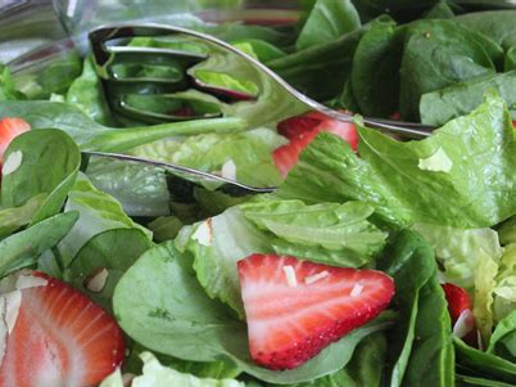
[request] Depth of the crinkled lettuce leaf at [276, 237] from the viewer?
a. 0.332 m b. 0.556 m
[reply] a. 0.332 m
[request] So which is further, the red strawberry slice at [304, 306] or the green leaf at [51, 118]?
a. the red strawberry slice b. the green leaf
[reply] b. the green leaf
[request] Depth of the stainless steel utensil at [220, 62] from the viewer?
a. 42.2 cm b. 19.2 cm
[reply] a. 42.2 cm
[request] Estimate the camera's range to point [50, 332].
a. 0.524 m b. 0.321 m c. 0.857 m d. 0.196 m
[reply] b. 0.321 m
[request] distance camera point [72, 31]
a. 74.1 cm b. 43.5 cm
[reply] b. 43.5 cm
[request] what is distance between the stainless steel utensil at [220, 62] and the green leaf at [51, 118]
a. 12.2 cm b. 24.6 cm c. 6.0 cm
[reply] c. 6.0 cm
